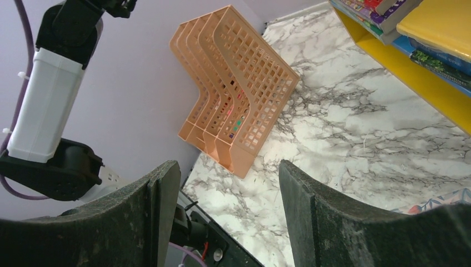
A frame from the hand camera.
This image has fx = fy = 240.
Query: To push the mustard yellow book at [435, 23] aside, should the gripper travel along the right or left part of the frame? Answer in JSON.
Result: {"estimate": "right"}
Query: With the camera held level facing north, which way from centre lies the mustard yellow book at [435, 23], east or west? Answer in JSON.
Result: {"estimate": "east"}
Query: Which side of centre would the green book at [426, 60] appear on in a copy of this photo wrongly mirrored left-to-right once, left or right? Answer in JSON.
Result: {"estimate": "left"}
